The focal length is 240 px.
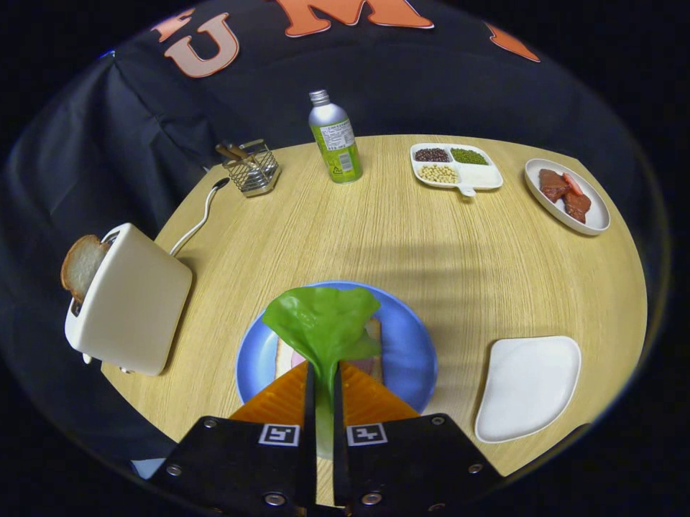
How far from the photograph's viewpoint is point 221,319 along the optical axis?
0.30 metres

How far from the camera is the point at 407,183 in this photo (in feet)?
1.26

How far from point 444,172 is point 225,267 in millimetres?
419

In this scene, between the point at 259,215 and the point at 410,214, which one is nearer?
the point at 410,214

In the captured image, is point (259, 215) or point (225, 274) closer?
point (225, 274)

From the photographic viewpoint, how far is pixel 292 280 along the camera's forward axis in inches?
12.41

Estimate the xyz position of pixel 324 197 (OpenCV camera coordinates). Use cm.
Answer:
(-3.5, -12.7, 41.1)

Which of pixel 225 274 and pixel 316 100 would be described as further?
pixel 225 274

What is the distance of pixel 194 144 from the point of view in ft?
2.44

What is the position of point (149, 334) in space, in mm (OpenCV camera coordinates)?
(-273, 120, 230)

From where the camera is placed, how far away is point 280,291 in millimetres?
308

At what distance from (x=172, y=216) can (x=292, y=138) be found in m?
0.50

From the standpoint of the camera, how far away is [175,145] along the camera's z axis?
27.29 inches

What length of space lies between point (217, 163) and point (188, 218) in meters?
0.55

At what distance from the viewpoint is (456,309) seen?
240mm

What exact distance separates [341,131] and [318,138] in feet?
0.14

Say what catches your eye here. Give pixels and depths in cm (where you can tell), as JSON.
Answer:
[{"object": "light wooden round desk", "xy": [361, 237], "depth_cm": 33.5}, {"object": "bright green leafy greens", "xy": [324, 327], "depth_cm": 15.4}, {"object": "white divided dish", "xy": [455, 166], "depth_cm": 35.8}, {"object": "small wire basket", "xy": [251, 169]}, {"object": "green label", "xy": [336, 140], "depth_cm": 33.3}, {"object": "empty white rounded-square tray", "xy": [527, 388]}]

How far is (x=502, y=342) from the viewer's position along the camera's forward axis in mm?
197
